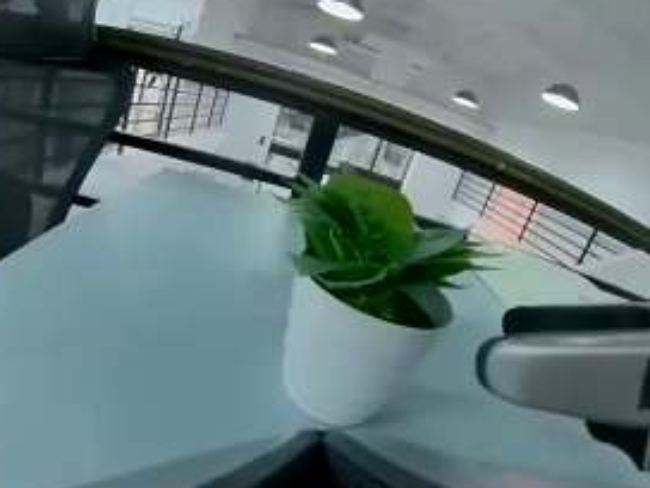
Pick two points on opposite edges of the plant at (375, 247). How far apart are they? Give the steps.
True size: about 6.5 cm
Edge pixels: (343, 299), (406, 200)
Size in the image = sqrt((406 - 343)^2 + (299 - 200)^2) = 117 px
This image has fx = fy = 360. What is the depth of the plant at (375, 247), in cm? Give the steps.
Depth = focal length * true size / size in the image = 360 * 6.5 / 117 = 20.0 cm
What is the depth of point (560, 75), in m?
4.74
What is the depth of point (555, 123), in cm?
491.0
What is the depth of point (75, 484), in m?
0.14
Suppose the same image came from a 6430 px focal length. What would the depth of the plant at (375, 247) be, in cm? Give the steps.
Depth = focal length * true size / size in the image = 6430 * 6.5 / 117 = 357.2 cm
